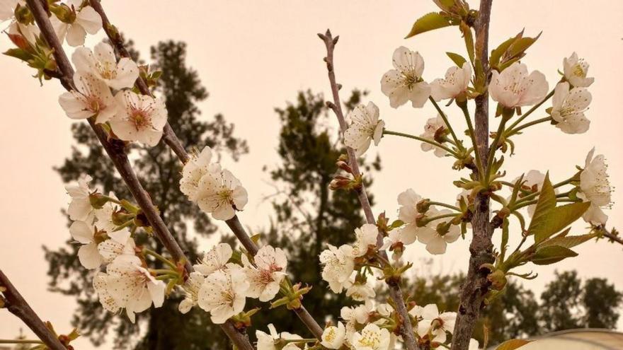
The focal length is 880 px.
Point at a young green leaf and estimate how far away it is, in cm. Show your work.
Location: (551, 254)
Edge pixels: (530, 259), (577, 253)
Apparent size = √((577 − 530)² + (259 − 253)²) = 47 px
Real size ≈ 1.9 cm
Depth = focal length × real size ÷ apparent size = 880 × 1.9 ÷ 47 = 35.6 cm
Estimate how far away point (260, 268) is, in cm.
42.7
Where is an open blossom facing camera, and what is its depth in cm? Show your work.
Location: (595, 188)
Edge pixels: (593, 148), (597, 224)
Apparent size = √((597 − 593)² + (224 − 148)²) = 76 px
Real size ≈ 3.4 cm
Depth = focal length × real size ÷ apparent size = 880 × 3.4 ÷ 76 = 39.4 cm
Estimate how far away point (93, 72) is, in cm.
35.2
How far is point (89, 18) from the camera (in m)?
0.394
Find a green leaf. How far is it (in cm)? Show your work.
Location: (543, 207)
Edge pixels: (534, 239), (549, 172)
Apparent size = √((549 − 534)² + (239 − 172)²) = 69 px
Real size ≈ 2.7 cm
Depth = focal length × real size ÷ apparent size = 880 × 2.7 ÷ 69 = 34.4 cm
